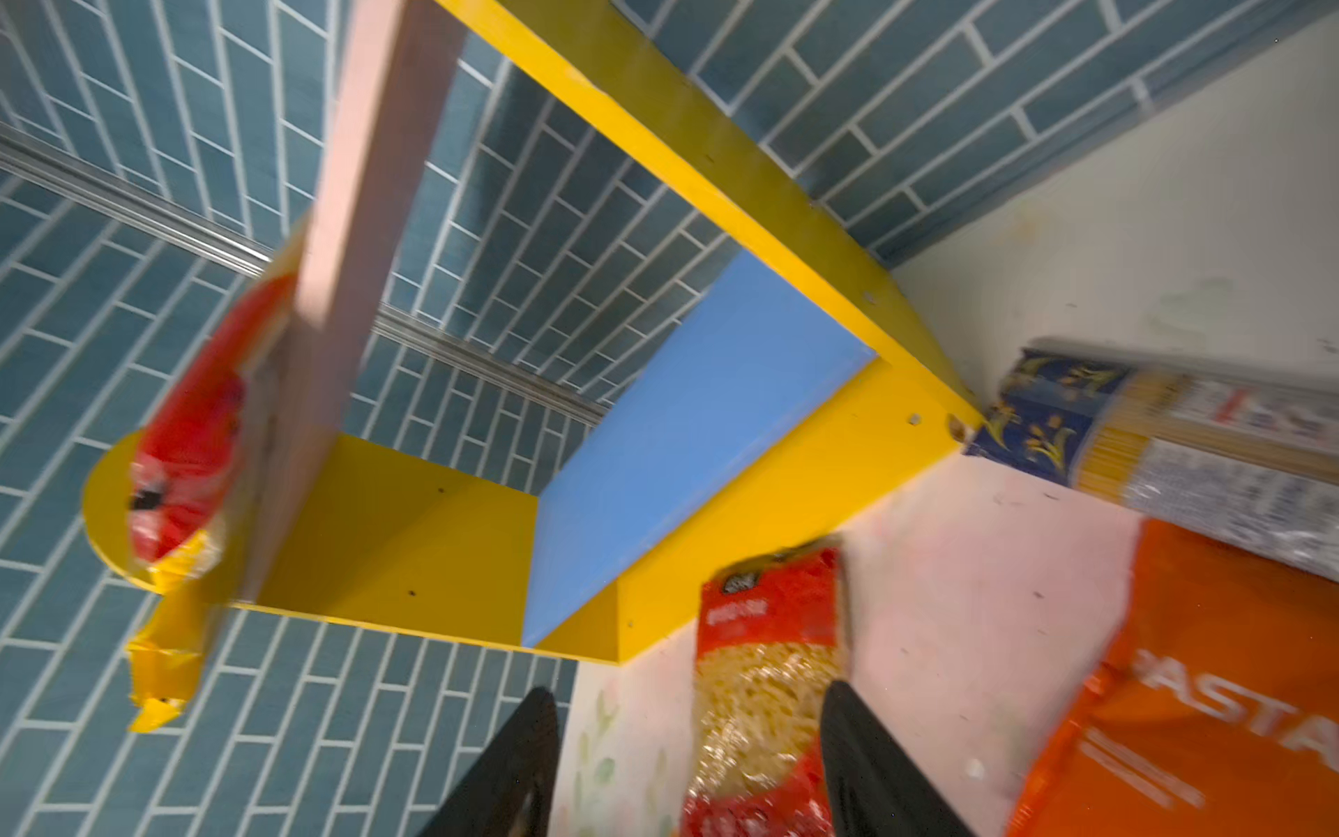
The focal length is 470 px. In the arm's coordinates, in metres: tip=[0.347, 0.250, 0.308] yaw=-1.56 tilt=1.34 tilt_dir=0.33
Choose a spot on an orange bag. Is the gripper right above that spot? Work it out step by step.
Orange bag: pixel (1197, 739)
Going straight down, the gripper lands at: (1126, 794)
Gap right in the image ≈ 0.034 m
Gap up in the image ≈ 0.016 m
Image right, in the arm's axes = (cos(yaw), sin(yaw)) = (cos(-1.56), sin(-1.56)) = (0.011, -1.000)
Image up, in the arm's axes = (-sin(yaw), cos(yaw)) = (1.000, 0.011)
Move = gap right × image right + gap up × image up = 0.034 × (0.011, -1.000) + 0.016 × (1.000, 0.011) = (0.016, -0.034) m
New position = tip + move = (0.347, 0.250) + (0.016, -0.034) = (0.363, 0.216) m
Distance to move = √(0.016² + (-0.034)²) = 0.038 m
Lined up (within 0.02 m)? 0.038 ≥ 0.02, so no
